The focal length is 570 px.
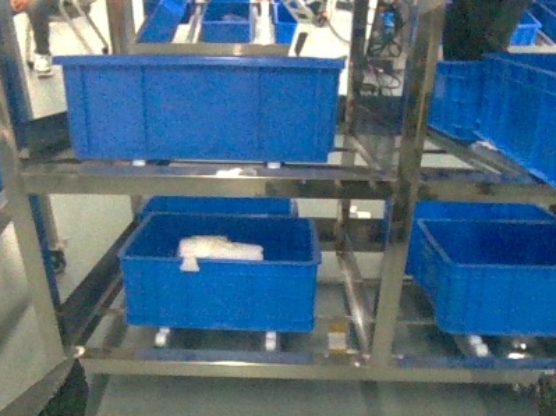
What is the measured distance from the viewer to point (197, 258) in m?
1.16

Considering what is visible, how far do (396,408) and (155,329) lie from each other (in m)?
0.62

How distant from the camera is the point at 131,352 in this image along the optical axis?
114.8 cm

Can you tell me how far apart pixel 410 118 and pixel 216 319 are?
0.61 m

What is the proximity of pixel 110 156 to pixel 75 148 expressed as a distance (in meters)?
0.06

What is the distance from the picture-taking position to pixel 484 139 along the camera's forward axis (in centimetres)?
115.4

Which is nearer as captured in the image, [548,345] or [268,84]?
[268,84]

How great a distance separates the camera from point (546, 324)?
4.020 feet

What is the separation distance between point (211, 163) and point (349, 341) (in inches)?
32.00

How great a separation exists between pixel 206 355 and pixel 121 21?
91.7cm

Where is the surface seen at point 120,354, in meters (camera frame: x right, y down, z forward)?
(-0.324, 0.302, 1.141)

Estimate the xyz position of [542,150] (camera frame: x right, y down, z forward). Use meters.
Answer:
(0.428, -0.092, 0.923)

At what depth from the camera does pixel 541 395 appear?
0.10 metres

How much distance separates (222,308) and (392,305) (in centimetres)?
36.9

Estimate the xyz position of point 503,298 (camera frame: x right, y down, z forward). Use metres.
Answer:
(0.481, 0.195, 1.199)

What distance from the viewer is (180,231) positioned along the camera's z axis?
143.4cm

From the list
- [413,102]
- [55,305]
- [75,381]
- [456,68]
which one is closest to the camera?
[75,381]

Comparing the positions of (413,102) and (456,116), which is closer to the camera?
(413,102)

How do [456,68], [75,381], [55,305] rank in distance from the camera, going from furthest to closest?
[456,68] → [55,305] → [75,381]

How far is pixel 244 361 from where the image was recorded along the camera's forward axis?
3.747 ft

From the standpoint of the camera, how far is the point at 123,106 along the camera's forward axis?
956 millimetres

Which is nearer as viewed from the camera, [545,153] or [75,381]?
[75,381]

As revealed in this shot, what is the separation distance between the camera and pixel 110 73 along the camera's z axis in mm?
937
